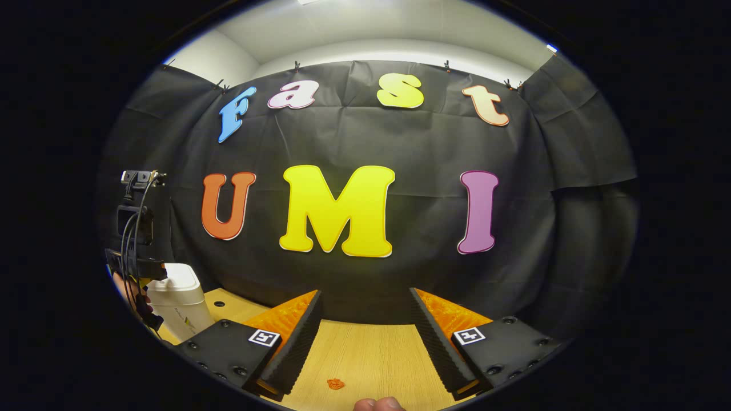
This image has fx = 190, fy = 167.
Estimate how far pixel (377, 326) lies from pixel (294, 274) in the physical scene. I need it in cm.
Straight line: 38.7 centimetres.
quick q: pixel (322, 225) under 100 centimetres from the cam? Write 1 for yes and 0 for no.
1
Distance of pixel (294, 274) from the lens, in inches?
It's 21.1 inches away.
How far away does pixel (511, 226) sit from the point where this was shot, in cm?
Around 50.3 centimetres.
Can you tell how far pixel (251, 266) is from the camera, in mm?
About 537 millimetres.
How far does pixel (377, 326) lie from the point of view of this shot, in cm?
Around 57.4 centimetres.
